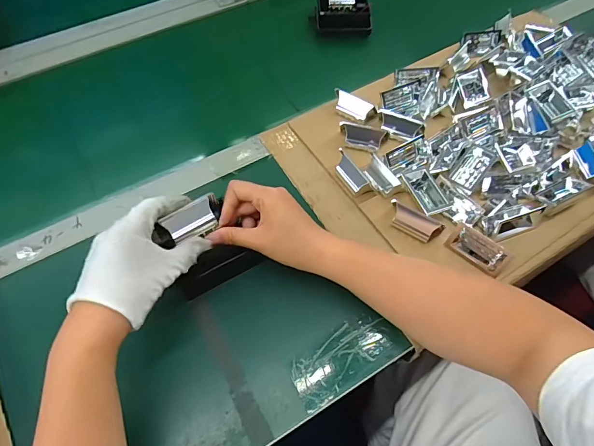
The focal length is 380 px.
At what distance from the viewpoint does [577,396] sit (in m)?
0.28

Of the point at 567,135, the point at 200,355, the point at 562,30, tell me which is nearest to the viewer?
the point at 200,355

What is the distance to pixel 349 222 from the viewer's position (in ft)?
1.52

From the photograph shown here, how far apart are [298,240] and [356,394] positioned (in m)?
0.66

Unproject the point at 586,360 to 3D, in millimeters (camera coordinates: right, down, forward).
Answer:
(224, 107, 293)

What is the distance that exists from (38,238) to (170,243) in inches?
8.21

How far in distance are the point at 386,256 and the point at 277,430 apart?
0.19m

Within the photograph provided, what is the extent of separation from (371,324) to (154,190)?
308 mm

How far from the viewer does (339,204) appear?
0.47 m

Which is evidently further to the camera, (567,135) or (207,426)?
(567,135)

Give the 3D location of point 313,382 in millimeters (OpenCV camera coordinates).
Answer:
(17, 157, 376)

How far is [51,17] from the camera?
900mm

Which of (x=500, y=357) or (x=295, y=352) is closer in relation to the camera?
(x=500, y=357)

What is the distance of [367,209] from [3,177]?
694mm

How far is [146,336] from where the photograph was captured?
15.44 inches

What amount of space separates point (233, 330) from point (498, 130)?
429 millimetres

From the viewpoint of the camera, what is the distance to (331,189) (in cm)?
48.5

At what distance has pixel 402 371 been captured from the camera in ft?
2.20

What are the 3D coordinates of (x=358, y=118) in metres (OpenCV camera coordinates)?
(0.085, -0.145, 0.534)

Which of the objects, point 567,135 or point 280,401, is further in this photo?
point 567,135

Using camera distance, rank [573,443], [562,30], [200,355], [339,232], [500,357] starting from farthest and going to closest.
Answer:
1. [562,30]
2. [339,232]
3. [200,355]
4. [500,357]
5. [573,443]

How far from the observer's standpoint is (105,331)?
298 mm

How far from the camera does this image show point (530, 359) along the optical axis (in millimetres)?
326
